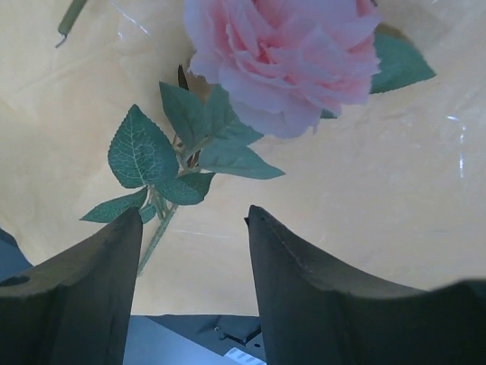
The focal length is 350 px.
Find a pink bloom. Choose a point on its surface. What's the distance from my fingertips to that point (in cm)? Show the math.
Where the fingertips would meet: at (194, 212), depth ≈ 14.9 cm
Pink bloom: at (283, 35), depth ≈ 11.1 cm
Forward = object depth - fingertip depth = 11.1 - 14.9 = -3.8 cm
Right of the fingertips ≈ 2.8 cm
Down from the fingertips ≈ -6.1 cm
Straight-line distance = √(forward² + right² + down²) = √((-3.8)² + 2.8² + (-6.1)²) = 7.7 cm
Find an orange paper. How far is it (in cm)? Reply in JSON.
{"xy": [17, 85], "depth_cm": 24.5}
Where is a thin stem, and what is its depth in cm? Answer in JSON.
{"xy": [156, 235], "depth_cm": 29.5}
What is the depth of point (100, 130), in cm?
24.7
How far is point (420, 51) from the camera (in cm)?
16.4
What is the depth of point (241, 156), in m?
0.17
